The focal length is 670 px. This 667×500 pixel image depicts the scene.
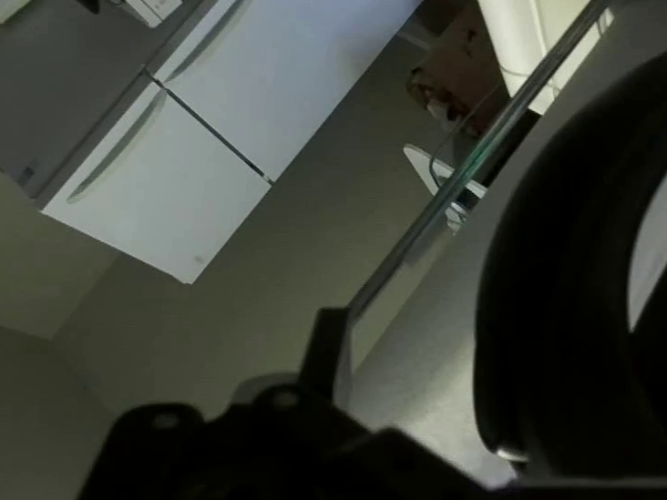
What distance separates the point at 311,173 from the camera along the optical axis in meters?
2.66

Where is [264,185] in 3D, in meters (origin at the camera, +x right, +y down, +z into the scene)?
(-0.243, -0.232, 2.451)

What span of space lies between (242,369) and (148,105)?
1.07 meters

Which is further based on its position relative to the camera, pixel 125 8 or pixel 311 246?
pixel 311 246

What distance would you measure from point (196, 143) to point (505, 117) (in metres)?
1.89

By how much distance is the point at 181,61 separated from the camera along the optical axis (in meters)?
1.94

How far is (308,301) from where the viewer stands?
2513 millimetres

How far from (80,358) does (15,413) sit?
22.34 inches

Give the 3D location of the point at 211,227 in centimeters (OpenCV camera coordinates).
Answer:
(-41.6, -7.8, 238.1)

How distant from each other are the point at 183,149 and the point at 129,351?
3.567 feet

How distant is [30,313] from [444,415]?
2.99 metres

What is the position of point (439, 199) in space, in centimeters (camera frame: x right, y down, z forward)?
(5.1, -2.4, 31.4)

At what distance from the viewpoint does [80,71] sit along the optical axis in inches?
78.41

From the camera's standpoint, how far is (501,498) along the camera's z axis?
0.08 metres

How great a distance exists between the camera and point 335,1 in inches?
88.46

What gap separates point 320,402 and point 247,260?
2589mm

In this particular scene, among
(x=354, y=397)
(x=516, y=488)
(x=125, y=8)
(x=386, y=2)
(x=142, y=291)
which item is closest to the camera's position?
(x=516, y=488)

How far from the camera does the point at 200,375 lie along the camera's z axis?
2.64m

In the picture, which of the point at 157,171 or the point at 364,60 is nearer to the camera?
the point at 157,171

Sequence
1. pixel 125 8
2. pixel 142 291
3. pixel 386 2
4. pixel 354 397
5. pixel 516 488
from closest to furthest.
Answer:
pixel 516 488 → pixel 354 397 → pixel 125 8 → pixel 386 2 → pixel 142 291

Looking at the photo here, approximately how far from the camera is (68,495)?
7.006ft

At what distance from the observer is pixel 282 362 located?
2.49 metres

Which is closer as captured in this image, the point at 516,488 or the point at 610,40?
the point at 516,488
